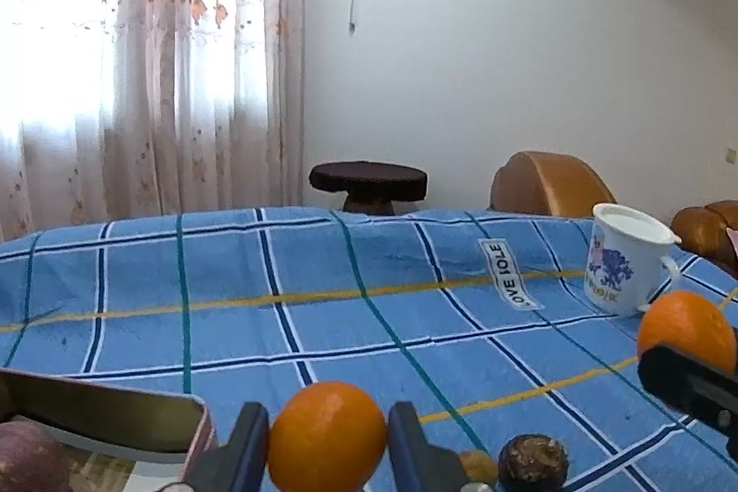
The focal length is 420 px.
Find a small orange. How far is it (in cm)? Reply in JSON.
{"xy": [326, 445], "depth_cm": 11.0}
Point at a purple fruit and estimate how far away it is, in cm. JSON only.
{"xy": [18, 467], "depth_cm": 13.6}
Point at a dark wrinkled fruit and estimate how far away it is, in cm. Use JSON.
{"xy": [534, 461], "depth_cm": 18.4}
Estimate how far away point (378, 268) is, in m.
0.39
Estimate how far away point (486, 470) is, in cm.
18.2
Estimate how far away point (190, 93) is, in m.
1.45
